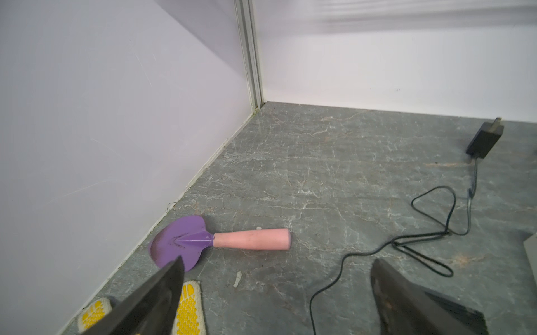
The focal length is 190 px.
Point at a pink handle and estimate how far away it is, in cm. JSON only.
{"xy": [267, 239], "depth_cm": 24.7}
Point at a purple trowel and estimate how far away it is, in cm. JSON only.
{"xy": [183, 239], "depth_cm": 25.6}
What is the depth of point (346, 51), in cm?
47.7
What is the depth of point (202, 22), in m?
0.40
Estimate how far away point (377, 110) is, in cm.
50.0
